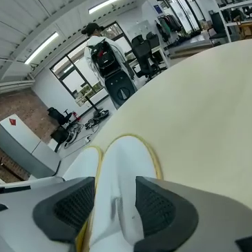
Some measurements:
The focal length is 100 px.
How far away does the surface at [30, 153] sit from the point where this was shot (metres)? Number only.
1.47

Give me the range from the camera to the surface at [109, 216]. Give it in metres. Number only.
0.12

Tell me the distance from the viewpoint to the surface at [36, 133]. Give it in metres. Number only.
2.51

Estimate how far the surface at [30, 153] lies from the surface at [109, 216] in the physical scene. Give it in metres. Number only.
2.25

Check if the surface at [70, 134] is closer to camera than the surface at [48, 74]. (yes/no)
yes

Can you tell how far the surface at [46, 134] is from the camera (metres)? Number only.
2.87

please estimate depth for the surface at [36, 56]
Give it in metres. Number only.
2.39

